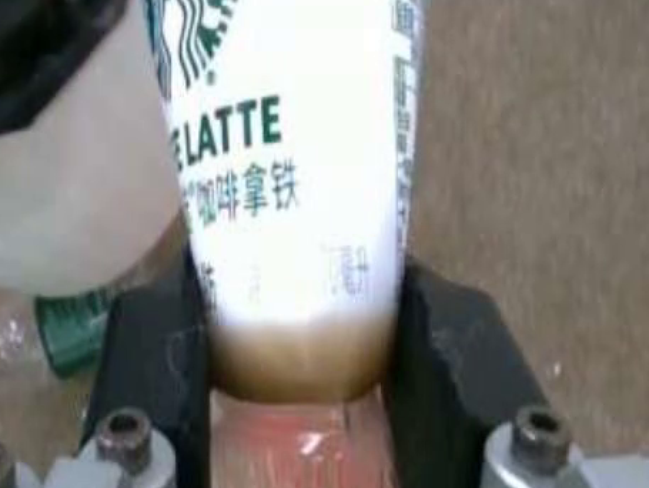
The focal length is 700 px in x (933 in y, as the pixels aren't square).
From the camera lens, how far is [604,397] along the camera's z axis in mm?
508

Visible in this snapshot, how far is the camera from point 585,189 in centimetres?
57.1

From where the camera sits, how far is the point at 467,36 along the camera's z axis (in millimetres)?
625

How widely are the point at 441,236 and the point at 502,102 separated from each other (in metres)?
0.107

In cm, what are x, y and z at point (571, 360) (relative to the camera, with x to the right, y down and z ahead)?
(17.2, 6.3, 51.9)

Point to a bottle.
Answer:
(284, 106)

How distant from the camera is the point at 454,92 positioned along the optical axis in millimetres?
606

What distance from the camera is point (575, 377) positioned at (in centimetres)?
51.4

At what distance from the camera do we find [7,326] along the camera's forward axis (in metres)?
0.524

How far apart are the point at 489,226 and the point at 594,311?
0.087m

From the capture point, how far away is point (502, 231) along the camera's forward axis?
0.561m

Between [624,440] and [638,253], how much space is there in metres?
0.111

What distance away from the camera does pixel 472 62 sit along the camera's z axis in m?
0.617

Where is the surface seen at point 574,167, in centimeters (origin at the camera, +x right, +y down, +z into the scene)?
(19.1, -4.4, 57.8)
